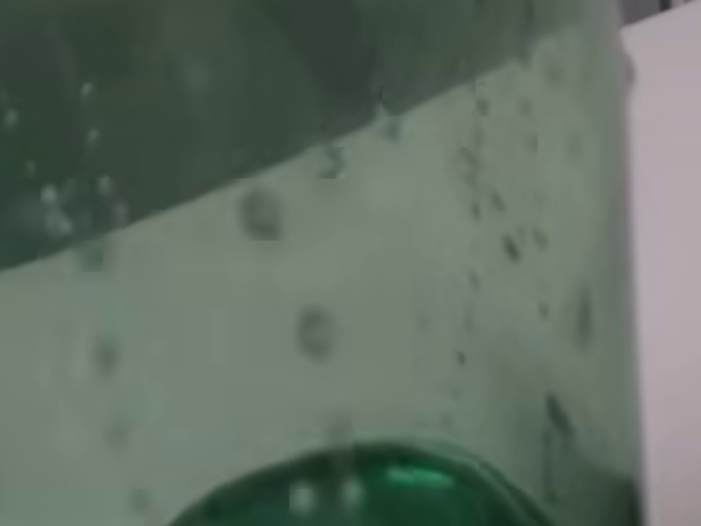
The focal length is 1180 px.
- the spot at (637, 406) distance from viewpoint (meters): 0.249
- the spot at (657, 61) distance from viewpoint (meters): 0.345
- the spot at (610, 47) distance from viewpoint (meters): 0.350
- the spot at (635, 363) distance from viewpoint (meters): 0.259
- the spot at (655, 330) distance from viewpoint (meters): 0.265
